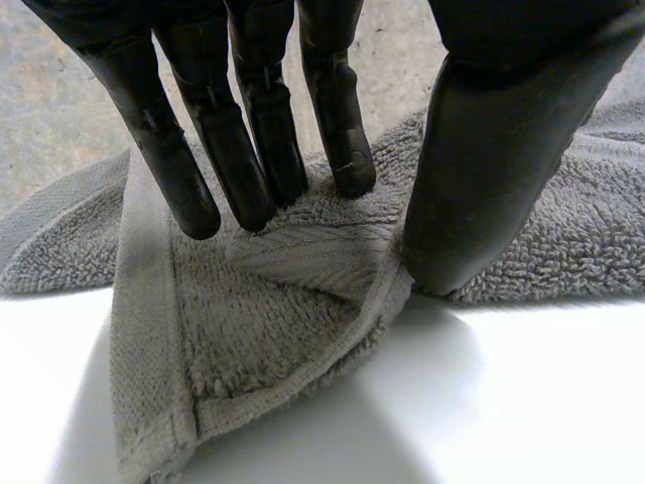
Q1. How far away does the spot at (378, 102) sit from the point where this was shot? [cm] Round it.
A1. 60cm

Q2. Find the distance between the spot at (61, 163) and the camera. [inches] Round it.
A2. 19in

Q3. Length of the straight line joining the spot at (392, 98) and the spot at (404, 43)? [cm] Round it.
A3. 8cm

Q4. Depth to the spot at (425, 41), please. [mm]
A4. 599mm

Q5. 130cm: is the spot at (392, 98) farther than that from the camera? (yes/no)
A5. No

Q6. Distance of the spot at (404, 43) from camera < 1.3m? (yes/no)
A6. Yes

